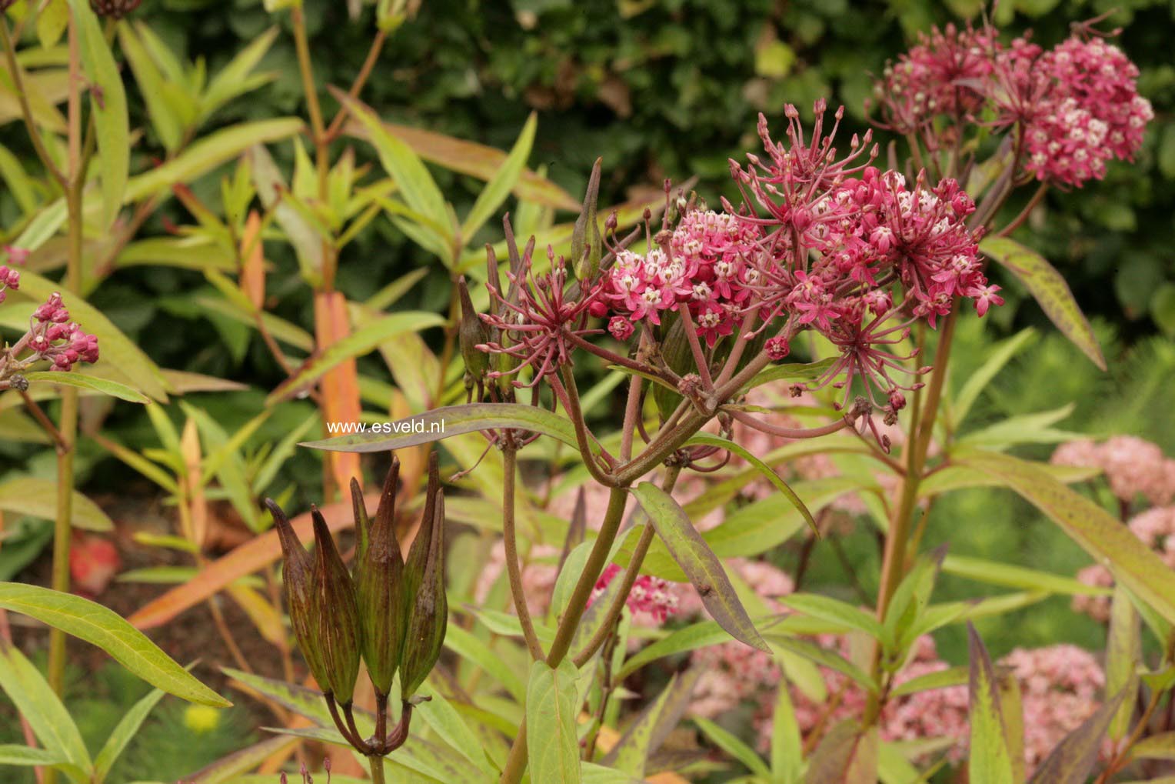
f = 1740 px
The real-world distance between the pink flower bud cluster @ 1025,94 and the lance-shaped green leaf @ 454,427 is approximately 280 mm.
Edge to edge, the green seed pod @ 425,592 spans 11 mm.
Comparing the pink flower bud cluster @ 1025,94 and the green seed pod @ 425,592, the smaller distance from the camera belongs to the green seed pod.
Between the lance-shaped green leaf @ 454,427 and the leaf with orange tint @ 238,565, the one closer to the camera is the lance-shaped green leaf.
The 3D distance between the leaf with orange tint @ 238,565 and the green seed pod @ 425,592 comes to 223 mm.
